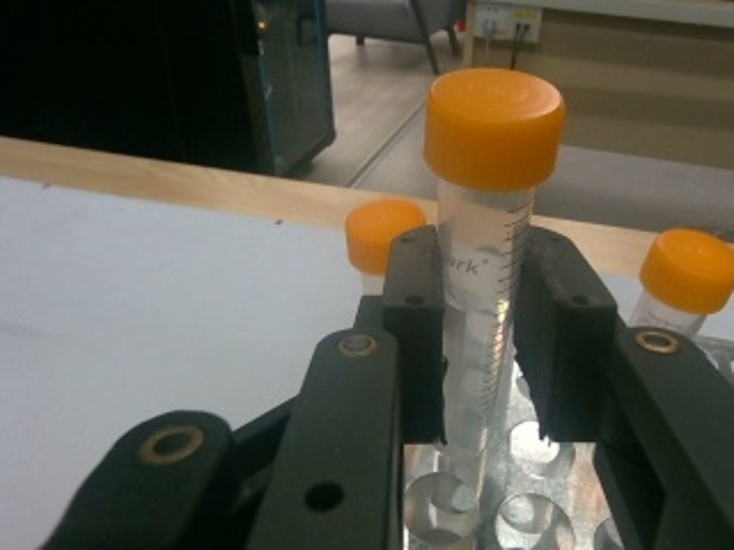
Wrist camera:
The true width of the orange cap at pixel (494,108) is 1.8 centimetres.
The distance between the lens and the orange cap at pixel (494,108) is 6.6 centimetres.
